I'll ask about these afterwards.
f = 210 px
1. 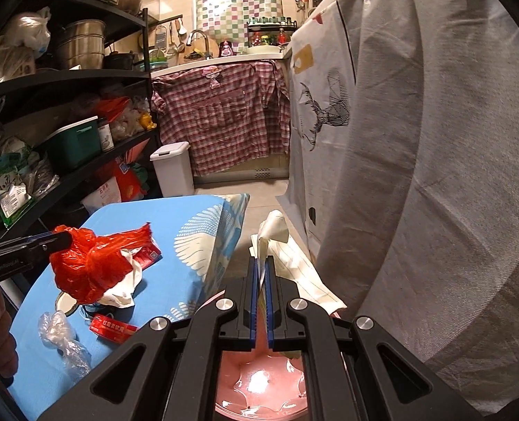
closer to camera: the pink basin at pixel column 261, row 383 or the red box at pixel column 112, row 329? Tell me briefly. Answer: Going with the red box.
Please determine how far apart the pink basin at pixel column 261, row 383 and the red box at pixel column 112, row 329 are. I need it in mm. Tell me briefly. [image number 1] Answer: It comes to 343 millimetres.
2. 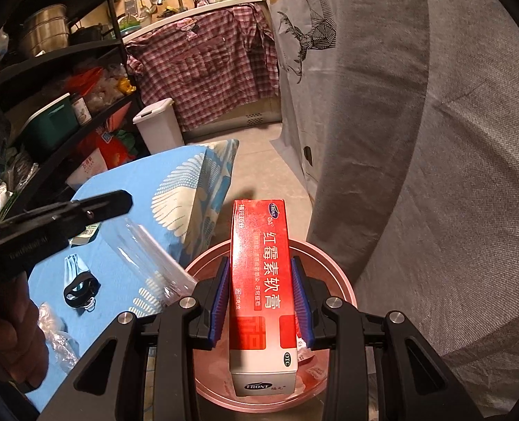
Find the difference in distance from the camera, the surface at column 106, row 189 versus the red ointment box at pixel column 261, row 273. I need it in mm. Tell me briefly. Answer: Around 346 millimetres, I think.
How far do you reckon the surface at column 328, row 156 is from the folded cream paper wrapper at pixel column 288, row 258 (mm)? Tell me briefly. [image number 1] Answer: Around 389 millimetres, point to point.
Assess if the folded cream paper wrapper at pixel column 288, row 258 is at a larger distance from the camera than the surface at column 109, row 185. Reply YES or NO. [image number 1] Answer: NO
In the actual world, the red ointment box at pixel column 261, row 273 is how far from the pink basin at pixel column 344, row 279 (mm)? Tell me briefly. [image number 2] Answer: Just about 182 millimetres.
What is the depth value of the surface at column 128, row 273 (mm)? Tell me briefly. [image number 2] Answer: Its depth is about 261 millimetres.
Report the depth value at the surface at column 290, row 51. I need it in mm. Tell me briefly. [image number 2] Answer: It's 370 millimetres away.
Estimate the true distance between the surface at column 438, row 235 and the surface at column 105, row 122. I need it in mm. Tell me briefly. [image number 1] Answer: Roughly 1071 millimetres in a straight line.
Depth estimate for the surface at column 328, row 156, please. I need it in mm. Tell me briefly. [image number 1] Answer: 461 millimetres from the camera.
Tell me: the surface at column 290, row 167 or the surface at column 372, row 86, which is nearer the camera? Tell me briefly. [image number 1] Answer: The surface at column 372, row 86 is in front.
